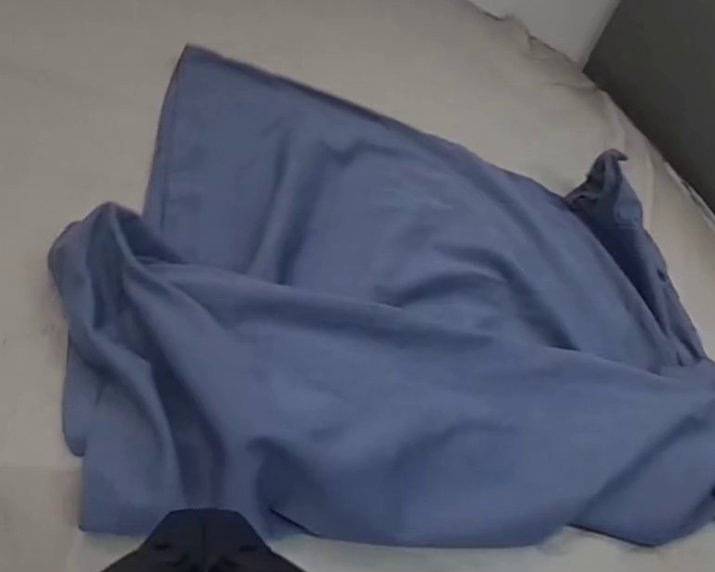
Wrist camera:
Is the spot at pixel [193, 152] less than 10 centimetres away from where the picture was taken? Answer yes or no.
no

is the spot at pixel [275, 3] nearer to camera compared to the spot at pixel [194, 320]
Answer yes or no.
no

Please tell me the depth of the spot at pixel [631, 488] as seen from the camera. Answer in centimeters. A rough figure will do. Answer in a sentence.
That's 31 centimetres.

